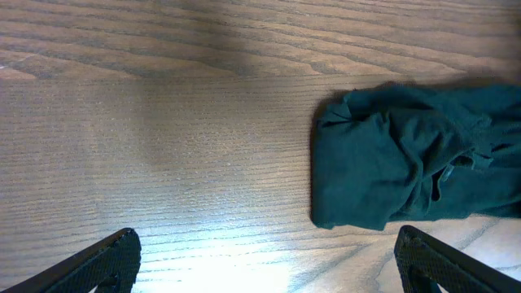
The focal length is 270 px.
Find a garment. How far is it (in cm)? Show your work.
Pixel: (417, 159)
Edges: (416, 88), (416, 220)
Apparent size = 220 - 88 = 132 px
True size ≈ 14.5 cm
Distance = focal length · true size / apparent size = 270 · 14.5 / 132 = 29.7 cm
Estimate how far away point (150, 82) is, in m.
0.23
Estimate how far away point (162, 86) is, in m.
0.23
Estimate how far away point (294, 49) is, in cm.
26.8
